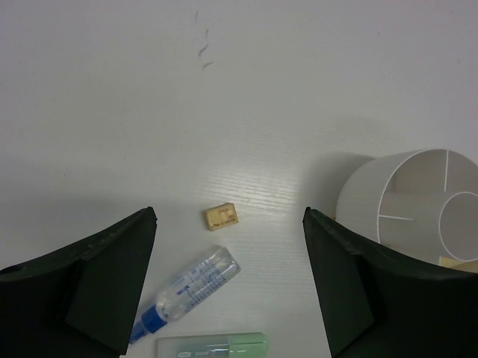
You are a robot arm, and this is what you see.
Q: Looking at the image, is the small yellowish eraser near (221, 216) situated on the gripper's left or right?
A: Left.
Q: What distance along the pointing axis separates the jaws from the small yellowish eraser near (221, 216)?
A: 90 mm.
